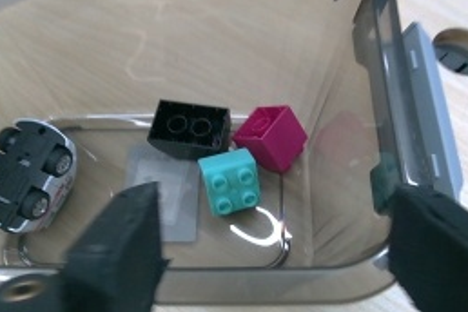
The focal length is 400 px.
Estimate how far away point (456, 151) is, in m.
0.153
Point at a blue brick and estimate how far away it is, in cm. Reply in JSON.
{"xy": [227, 169], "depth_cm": 23.7}
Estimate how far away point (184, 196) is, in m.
0.261
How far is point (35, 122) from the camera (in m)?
0.235
